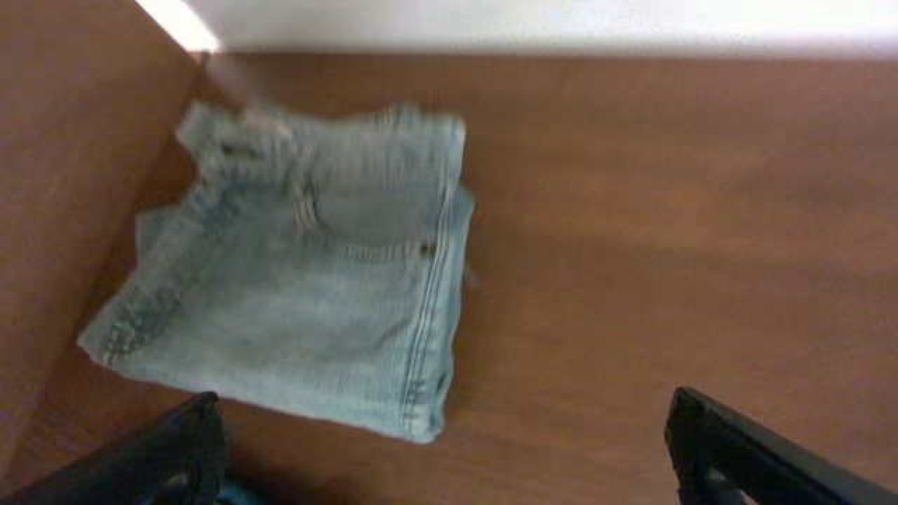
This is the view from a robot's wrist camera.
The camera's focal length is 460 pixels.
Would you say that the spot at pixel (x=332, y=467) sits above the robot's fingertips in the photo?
no
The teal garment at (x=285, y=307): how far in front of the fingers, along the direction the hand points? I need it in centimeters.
17.7 centimeters
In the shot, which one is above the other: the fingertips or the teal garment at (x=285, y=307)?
the teal garment at (x=285, y=307)
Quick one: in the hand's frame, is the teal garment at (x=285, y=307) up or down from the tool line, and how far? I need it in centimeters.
8.8 centimeters down
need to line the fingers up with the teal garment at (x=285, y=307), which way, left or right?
left
